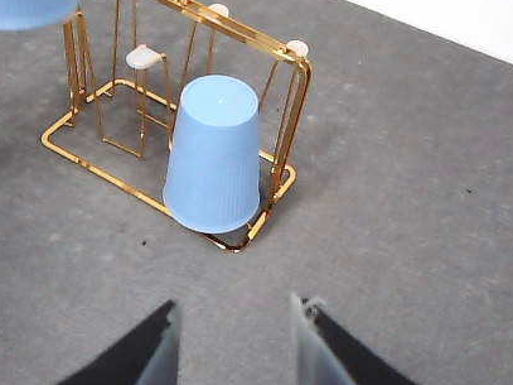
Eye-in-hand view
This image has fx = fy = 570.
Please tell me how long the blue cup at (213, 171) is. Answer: Around 124mm, longest side.
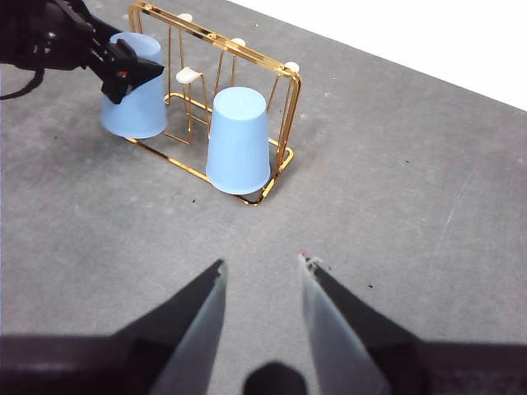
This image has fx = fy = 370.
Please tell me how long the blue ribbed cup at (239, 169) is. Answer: Around 124mm, longest side.
